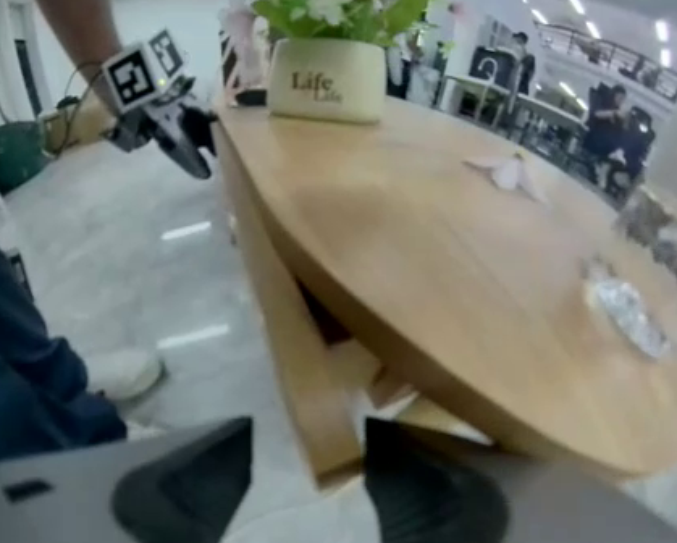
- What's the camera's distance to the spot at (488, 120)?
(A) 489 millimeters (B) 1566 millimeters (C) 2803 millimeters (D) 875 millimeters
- C
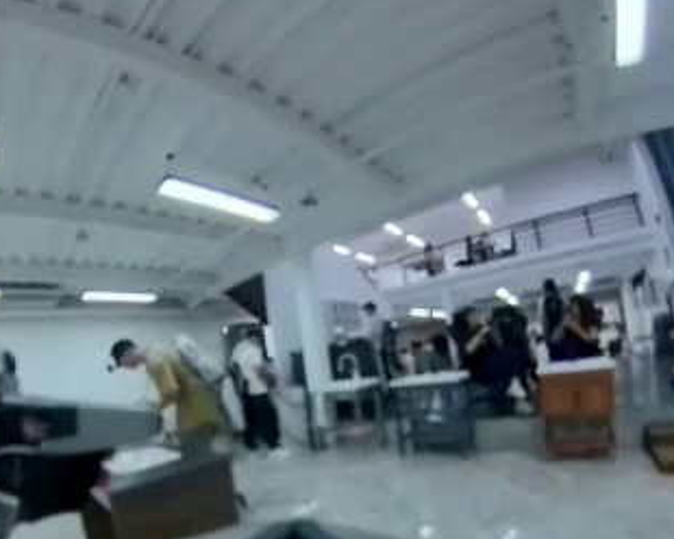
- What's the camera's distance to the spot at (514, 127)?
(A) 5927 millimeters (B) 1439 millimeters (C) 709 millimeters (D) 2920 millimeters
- D
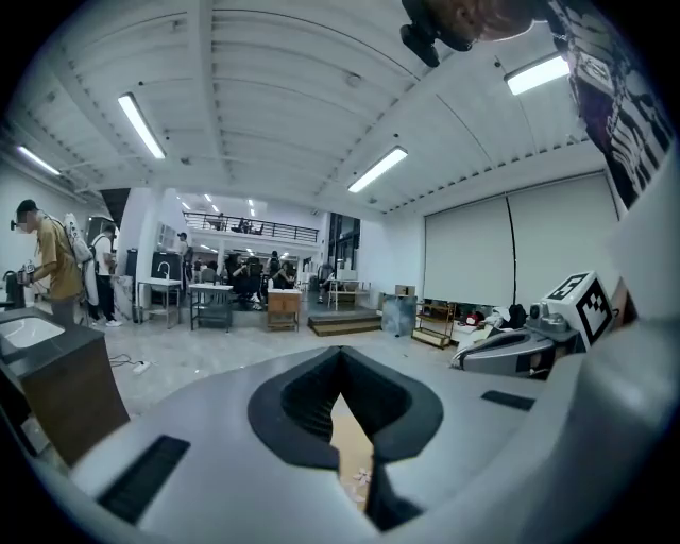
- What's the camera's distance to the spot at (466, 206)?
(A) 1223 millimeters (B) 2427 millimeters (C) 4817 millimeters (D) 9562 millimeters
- B
